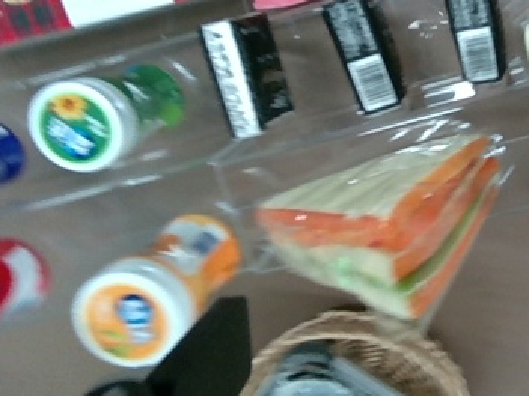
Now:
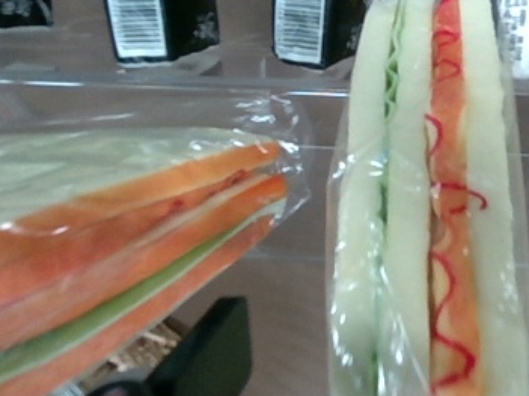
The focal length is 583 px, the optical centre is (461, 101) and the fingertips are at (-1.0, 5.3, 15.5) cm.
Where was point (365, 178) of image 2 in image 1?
out of view
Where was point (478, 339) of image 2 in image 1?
out of view
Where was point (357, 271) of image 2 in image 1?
out of view
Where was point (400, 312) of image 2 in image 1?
out of view
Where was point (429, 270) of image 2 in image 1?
out of view
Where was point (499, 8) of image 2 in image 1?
out of view
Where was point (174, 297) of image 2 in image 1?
[468, 240]
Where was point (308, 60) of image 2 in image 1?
[488, 78]
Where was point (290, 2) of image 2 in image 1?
[469, 44]
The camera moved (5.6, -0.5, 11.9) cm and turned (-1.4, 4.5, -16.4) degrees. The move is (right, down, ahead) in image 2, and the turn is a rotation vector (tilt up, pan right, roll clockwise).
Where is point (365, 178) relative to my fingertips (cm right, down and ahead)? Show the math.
Match in image 1: out of view, so can't triangulate
Estimated depth ≈ 17.5 cm
Right of the camera = (x − centre x) × depth / focal length = (365 − 461) × 17.5 / 583 = -2.9 cm
Down from the camera = (y − centre y) × depth / focal length = (178 − 101) × 17.5 / 583 = 2.3 cm
Offset = (right, down, depth) − fingertips = (-2.9, 2.3, 17.5) − (-1.0, 5.3, 15.5) = (-1.9, -3.0, 2.0) cm
If I closed now, would that point be between the fingertips? no
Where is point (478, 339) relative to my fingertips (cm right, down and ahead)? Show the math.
Match in image 1: out of view, so can't triangulate
Estimated depth ≈ 14.7 cm
Right of the camera = (x − centre x) × depth / focal length = (478 − 461) × 14.7 / 583 = 0.4 cm
Down from the camera = (y − centre y) × depth / focal length = (339 − 101) × 14.7 / 583 = 6.0 cm
Offset = (right, down, depth) − fingertips = (0.4, 6.0, 14.7) − (-1.0, 5.3, 15.5) = (1.4, 0.7, -0.8) cm
If I closed now, would that point be between the fingertips? yes
